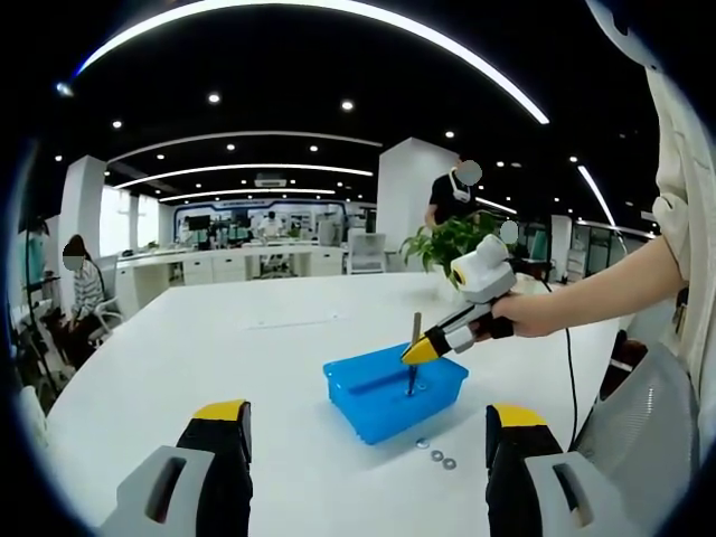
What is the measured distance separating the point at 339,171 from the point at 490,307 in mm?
5353

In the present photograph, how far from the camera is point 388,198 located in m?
3.469

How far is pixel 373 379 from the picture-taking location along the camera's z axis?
343mm

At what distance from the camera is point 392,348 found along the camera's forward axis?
35.5 cm

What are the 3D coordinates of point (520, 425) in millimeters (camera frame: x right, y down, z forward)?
(61, 54, 71)

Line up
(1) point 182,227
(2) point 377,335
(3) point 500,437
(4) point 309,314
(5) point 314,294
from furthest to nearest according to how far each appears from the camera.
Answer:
(1) point 182,227
(5) point 314,294
(4) point 309,314
(2) point 377,335
(3) point 500,437

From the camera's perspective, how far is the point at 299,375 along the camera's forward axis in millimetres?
358

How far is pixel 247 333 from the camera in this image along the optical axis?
0.485m

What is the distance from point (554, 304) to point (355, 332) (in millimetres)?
413

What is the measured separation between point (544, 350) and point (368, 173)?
17.041 ft

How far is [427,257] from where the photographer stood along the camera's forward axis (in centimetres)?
81.1

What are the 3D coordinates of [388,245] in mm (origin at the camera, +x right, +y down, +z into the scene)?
(261, -700, 3511)

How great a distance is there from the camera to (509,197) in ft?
14.569

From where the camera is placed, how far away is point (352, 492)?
164 mm

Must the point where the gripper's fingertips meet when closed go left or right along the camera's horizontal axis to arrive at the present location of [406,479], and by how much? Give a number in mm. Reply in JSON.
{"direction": "right", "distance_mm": 32}

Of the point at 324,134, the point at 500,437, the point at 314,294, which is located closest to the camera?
the point at 500,437

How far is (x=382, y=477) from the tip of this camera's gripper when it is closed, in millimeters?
145

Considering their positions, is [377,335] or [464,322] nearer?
[464,322]

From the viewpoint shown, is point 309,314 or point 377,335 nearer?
point 377,335

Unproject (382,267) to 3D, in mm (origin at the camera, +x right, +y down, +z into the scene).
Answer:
(134, -305, 2987)

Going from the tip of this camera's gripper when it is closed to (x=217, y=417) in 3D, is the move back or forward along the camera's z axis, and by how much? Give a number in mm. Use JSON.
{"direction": "back", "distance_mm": 40}

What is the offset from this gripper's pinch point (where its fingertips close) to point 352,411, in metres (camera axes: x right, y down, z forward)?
(-0.024, 0.072, 0.120)

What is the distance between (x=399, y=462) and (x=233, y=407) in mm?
198

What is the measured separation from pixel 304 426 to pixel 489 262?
304 millimetres

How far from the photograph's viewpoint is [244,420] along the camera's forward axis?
83 millimetres

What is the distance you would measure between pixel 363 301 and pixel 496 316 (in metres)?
0.553
